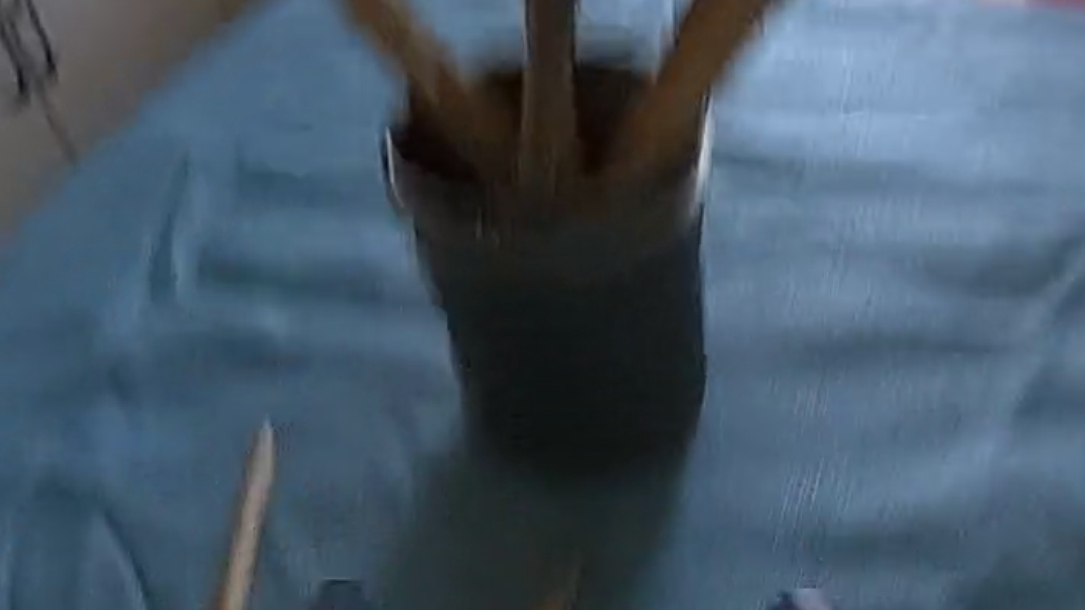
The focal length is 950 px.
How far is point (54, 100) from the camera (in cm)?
108.3
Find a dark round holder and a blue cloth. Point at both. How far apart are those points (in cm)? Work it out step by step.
Dark round holder: pixel (578, 306), depth ~ 22.9 cm
Blue cloth: pixel (1056, 389), depth ~ 26.8 cm
Difference across the image ~ 15.2 cm
Depth difference = 26.8 - 22.9 = 3.9 cm
Straight-line distance = sqrt(difference across the image**2 + depth difference**2) = sqrt(15.2**2 + 3.9**2) = 15.7 cm
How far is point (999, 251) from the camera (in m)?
0.32
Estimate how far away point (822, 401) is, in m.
0.28
